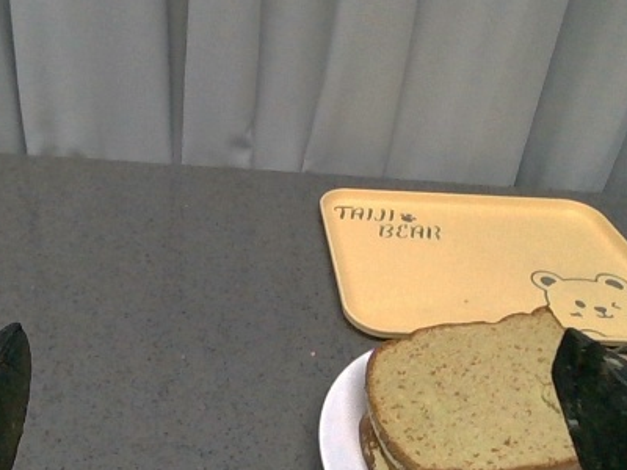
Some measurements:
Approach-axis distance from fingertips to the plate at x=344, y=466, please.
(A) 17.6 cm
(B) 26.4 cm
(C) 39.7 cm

(A)

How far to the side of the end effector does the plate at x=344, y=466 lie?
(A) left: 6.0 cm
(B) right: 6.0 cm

(B)

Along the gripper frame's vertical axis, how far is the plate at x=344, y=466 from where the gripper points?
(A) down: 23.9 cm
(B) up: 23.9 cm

(A)

